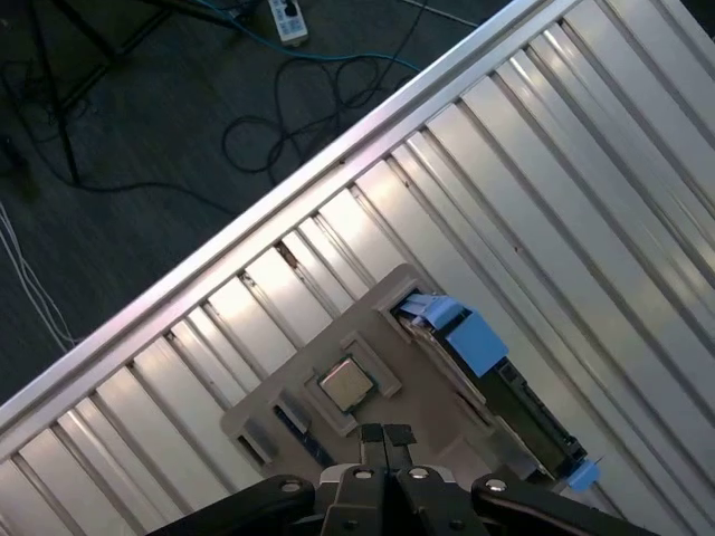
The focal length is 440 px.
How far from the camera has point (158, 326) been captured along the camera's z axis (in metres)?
0.370

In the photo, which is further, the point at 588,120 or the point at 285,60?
the point at 285,60

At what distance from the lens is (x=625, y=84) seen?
0.390 metres

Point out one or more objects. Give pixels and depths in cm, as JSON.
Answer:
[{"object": "small processor chip", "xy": [348, 383], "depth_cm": 35.4}, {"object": "grey holder tray", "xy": [430, 429], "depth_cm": 36.7}, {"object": "disk", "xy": [524, 405], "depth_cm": 22.3}]

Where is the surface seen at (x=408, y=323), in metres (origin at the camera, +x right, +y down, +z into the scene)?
(0.036, 0.033, 0.303)

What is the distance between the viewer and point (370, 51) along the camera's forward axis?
1238 millimetres

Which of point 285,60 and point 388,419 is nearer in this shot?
point 388,419

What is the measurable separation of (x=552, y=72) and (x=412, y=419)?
32.7 centimetres

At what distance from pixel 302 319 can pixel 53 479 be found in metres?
0.244

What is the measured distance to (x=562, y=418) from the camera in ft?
1.245

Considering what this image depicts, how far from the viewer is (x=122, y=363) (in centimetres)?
37.0

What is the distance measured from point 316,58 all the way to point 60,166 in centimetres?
76.3

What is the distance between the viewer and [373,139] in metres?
0.387

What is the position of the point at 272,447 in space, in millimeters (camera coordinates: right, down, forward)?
(-68, 141, 360)

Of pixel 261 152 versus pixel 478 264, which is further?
pixel 261 152

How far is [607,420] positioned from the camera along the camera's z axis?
381 millimetres

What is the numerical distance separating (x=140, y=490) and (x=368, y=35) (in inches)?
48.91

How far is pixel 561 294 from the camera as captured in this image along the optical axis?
384 mm
